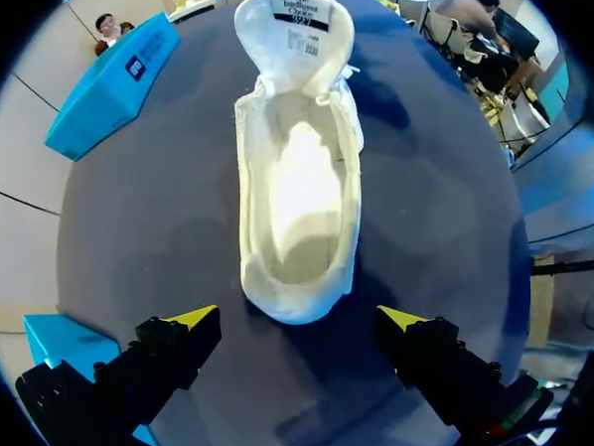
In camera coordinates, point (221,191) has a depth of 22 cm.
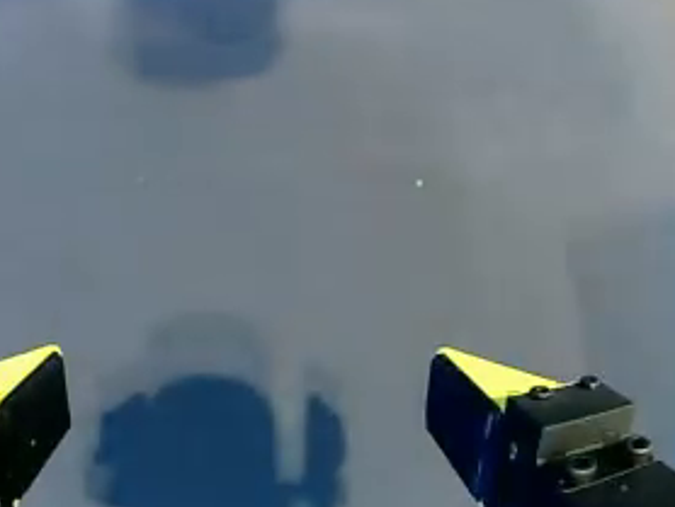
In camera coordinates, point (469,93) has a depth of 33 cm.
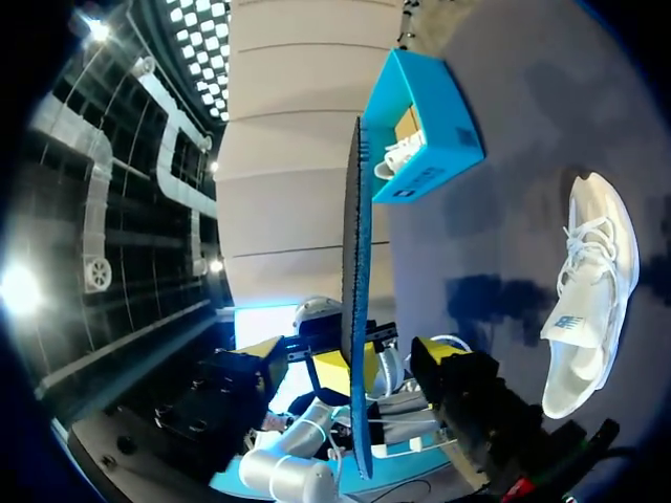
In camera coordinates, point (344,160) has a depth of 171 cm.
